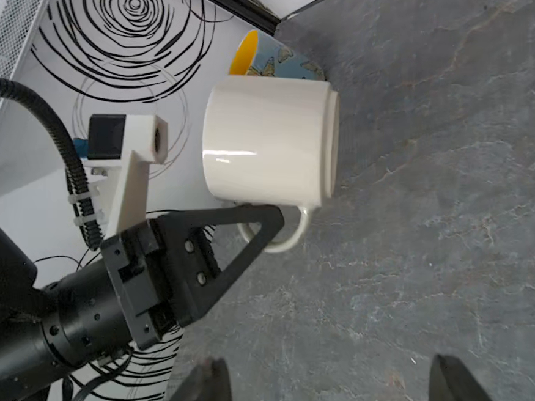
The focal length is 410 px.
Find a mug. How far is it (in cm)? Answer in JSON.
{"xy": [269, 120], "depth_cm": 25.7}
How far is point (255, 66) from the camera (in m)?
0.519
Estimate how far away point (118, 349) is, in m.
0.266
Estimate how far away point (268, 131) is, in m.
0.256
